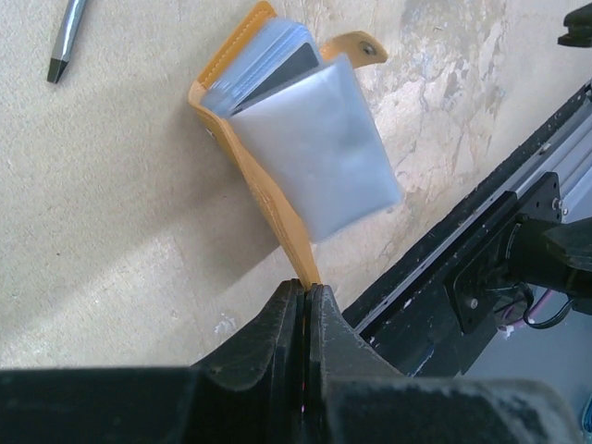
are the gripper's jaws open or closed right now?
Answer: closed, or nearly so
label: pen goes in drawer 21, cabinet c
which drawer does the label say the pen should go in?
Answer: the label says it goes in drawer 21.
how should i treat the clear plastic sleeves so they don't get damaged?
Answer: gently, without creasing them
I want to know how far the spot @ column 319, row 157 is from the camera.
Answer: About 17.1 cm
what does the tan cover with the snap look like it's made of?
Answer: it looks like leather or imitation leather.
Which of the spot at column 446, row 193 and the spot at column 516, row 189 is at the greater distance from the camera?
Answer: The spot at column 516, row 189
